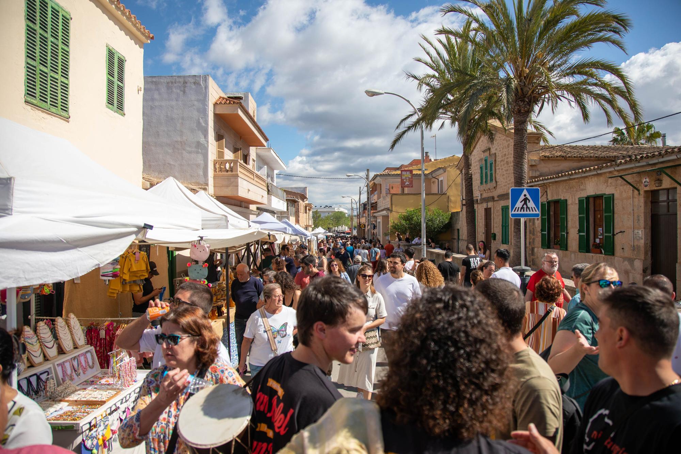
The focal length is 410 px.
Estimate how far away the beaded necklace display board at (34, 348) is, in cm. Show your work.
Edges: (25, 325), (38, 365)
True size ≈ 40.7 cm
Size in pixels = sqrt((38 - 25)^2 + (365 - 325)^2) = 42 px
Depth = focal length * true size / size in pixels = 410 * 40.7 / 42 = 397.3 cm
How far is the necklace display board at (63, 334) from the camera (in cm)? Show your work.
Edges: (58, 316), (69, 352)
True size ≈ 40.8 cm
Size in pixels = sqrt((69 - 58)^2 + (352 - 316)^2) = 38 px
Depth = focal length * true size / size in pixels = 410 * 40.8 / 38 = 440.2 cm
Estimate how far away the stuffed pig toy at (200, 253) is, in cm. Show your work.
Edges: (200, 241), (200, 262)
True size ≈ 31.5 cm
Size in pixels = 262 - 241 = 21 px
Depth = focal length * true size / size in pixels = 410 * 31.5 / 21 = 615.0 cm
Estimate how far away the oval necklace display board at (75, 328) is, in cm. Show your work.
Edges: (69, 313), (82, 346)
True size ≈ 41.2 cm
Size in pixels = sqrt((82 - 69)^2 + (346 - 313)^2) = 35 px
Depth = focal length * true size / size in pixels = 410 * 41.2 / 35 = 482.6 cm
